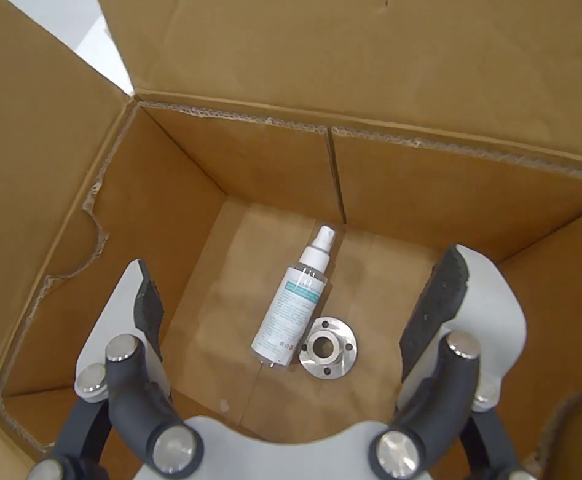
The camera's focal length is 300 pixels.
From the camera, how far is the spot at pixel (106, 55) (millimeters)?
508 millimeters
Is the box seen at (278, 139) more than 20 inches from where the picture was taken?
No
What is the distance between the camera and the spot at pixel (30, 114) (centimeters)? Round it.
17 centimeters
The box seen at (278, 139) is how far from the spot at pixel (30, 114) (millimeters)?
149 millimeters
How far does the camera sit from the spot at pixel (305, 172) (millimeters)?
228 millimeters
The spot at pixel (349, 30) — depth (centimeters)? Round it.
13 centimeters
